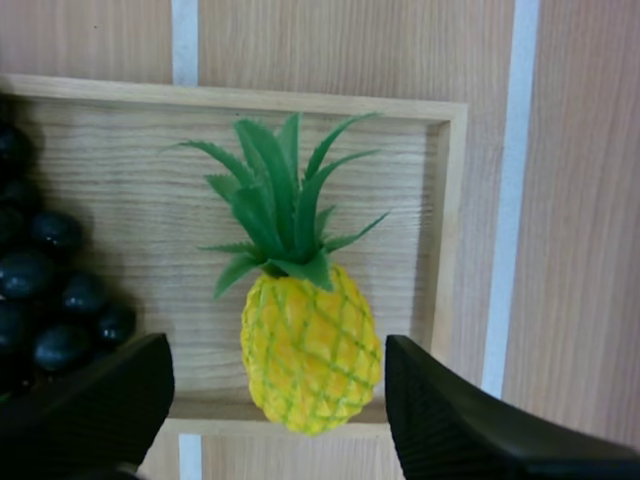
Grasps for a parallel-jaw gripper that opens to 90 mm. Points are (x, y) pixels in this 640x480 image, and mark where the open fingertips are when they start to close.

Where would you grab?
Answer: [[206, 292], [408, 245]]

